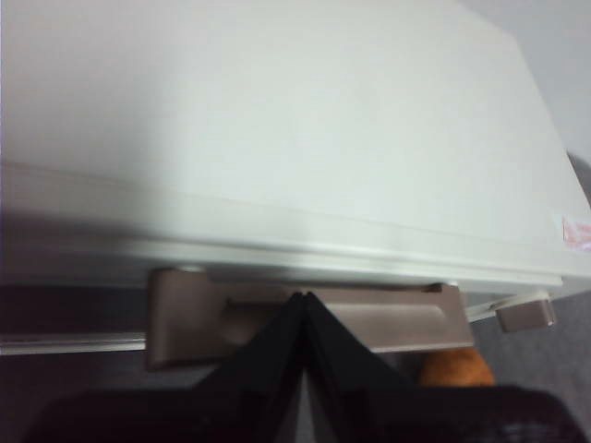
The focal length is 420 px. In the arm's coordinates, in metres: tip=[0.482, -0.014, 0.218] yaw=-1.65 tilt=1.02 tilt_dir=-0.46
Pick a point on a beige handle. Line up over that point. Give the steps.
Beige handle: at (388, 314)
Where the gripper would land: (305, 322)
Error right in the image ≈ 0.038 m
Error up in the image ≈ 0.011 m
Image right, in the arm's axes = (cos(yaw), sin(yaw)) = (cos(-1.65), sin(-1.65)) = (-0.079, -0.997)
Image up, in the arm's axes = (-sin(yaw), cos(yaw)) = (0.997, -0.079)
Move = error right × image right + error up × image up = 0.038 × (-0.079, -0.997) + 0.011 × (0.997, -0.079) = (0.008, -0.039) m
Target = tip + move = (0.482, -0.014) + (0.008, -0.039) = (0.490, -0.053) m
Distance to move = √(0.008² + (-0.039)²) = 0.040 m
Lined up before moving (within 0.02 m)? 0.040 ≥ 0.02, so no
